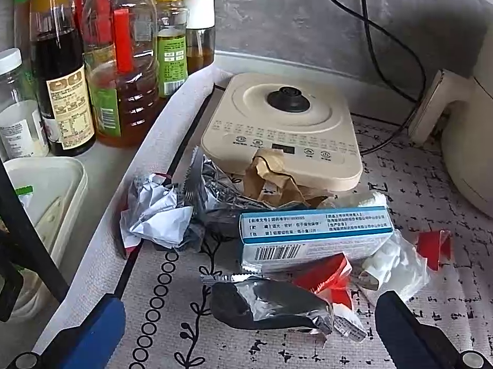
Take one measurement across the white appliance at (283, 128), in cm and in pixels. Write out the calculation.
Actual size ≈ 16.8 cm
Edge pixels: (212, 116), (356, 142)
Apparent size = √((356 - 212)² + (142 - 116)²) = 146 px
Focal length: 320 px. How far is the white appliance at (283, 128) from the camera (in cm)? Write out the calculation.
Depth = focal length · actual size / apparent size = 320 · 16.8 / 146 = 36.8 cm
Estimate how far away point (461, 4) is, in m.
0.316
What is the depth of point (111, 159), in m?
0.327
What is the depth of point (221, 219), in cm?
24.0
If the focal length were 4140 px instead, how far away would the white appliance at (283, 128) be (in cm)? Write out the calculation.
Depth = focal length · actual size / apparent size = 4140 · 16.8 / 146 = 476.4 cm
